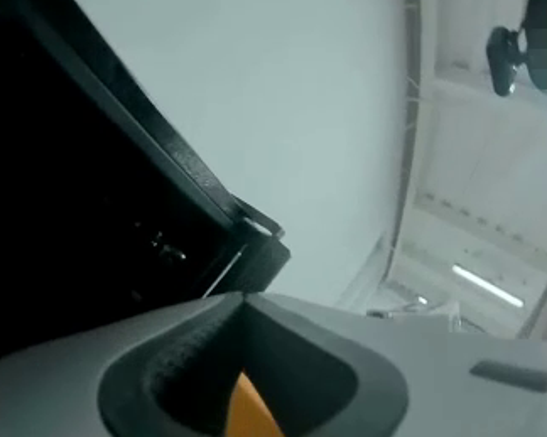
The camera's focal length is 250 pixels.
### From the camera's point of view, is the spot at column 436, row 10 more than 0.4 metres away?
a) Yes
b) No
a)

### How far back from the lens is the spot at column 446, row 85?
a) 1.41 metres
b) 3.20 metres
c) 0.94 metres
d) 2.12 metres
a)

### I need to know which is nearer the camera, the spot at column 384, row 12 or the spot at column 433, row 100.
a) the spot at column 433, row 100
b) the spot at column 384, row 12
b)

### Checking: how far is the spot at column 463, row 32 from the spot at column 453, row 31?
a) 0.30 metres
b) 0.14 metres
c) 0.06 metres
c)

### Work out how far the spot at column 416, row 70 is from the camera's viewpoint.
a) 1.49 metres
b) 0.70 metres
a)

